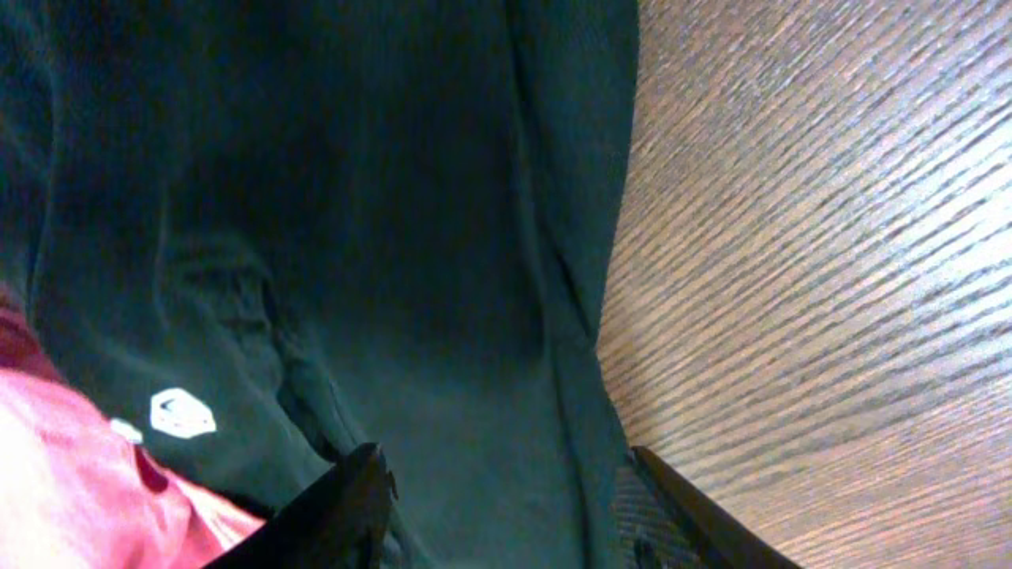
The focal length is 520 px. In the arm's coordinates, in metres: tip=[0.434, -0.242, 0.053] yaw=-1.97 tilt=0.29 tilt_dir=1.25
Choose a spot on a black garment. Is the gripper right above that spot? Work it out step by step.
Black garment: pixel (427, 253)
Going straight down, the gripper lands at: (552, 342)
Error right in the picture ≈ -0.032 m
Error up in the picture ≈ 0.022 m
Picture right, in the arm's axes = (cos(yaw), sin(yaw)) = (cos(-1.97), sin(-1.97)) = (-0.389, -0.921)
Picture up, in the arm's axes = (-sin(yaw), cos(yaw)) = (0.921, -0.389)
Move = error right × picture right + error up × picture up = -0.032 × (-0.389, -0.921) + 0.022 × (0.921, -0.389) = (0.033, 0.021) m
Goal = tip + move = (0.434, -0.242) + (0.033, 0.021) = (0.467, -0.221) m
Length of the move = √(0.033² + 0.021²) = 0.039 m
Lined up (within 0.02 m)? 0.039 ≥ 0.02, so no
